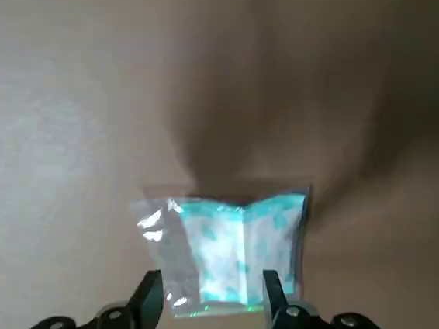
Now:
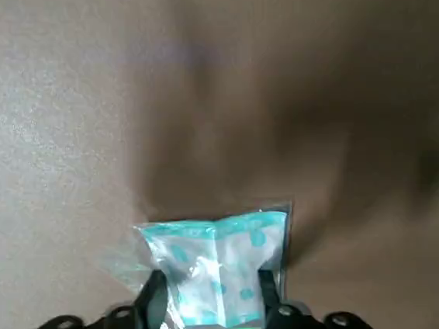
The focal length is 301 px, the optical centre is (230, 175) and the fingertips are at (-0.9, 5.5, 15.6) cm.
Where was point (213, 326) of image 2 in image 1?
[235, 303]
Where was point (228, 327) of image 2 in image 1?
[249, 304]
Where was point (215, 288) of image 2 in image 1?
[239, 267]
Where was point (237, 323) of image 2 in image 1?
[258, 301]
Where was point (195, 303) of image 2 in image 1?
[220, 280]
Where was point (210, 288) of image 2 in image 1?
[235, 267]
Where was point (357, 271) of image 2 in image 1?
[370, 249]
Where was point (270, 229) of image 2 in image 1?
[290, 212]
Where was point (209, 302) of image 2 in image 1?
[234, 280]
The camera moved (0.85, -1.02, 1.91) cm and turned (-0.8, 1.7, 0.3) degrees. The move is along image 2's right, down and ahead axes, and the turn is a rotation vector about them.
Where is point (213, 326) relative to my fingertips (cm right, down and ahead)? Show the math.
Match in image 1: (235, 303)
Lens distortion: small
Corrected for the turn = (235, 303) rotated by (0.8, -1.7, -0.3) degrees = (227, 298)
Shift in y = 298 - 326 = -28 px
Pixels from centre = 298 - 175 = 123 px
Depth = (focal length * move down - pixels from centre * move ahead) / shift = (301 * (-1.02) - 123 * 1.91) / (-28) = (-307.02 - 234.93) / (-28) = -541.95 / (-28) = 19.4 cm
Right of the camera = (x - centre x) * depth / focal length = (213 - 230) * 19.4 / 301 = -1.1 cm
Down from the camera = (y - centre y) * depth / focal length = (326 - 175) * 19.4 / 301 = 9.7 cm
From the fingertips = (right, down, depth) - fingertips = (-1.1, 9.7, 19.4) - (-0.9, 5.5, 15.6) = (-0.2, 4.2, 3.8) cm
Between the fingers? no
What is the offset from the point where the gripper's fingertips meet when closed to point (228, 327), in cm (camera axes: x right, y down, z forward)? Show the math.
Match in image 1: (249, 304)
Lens distortion: small
Corrected for the turn = (249, 304) rotated by (0.8, -1.7, -0.3) degrees = (241, 299)
Shift in y = 299 - 327 = -28 px
Pixels from centre = 299 - 175 = 124 px
Depth = (focal length * move down - pixels from centre * move ahead) / shift = (301 * (-1.02) - 124 * 1.91) / (-28) = (-307.02 - 236.84) / (-28) = -543.86 / (-28) = 19.4 cm
Right of the camera = (x - centre x) * depth / focal length = (228 - 230) * 19.4 / 301 = -0.1 cm
Down from the camera = (y - centre y) * depth / focal length = (327 - 175) * 19.4 / 301 = 9.8 cm
From the fingertips = (right, down, depth) - fingertips = (-0.1, 9.8, 19.4) - (-0.9, 5.5, 15.6) = (0.8, 4.3, 3.8) cm
Between the fingers? no
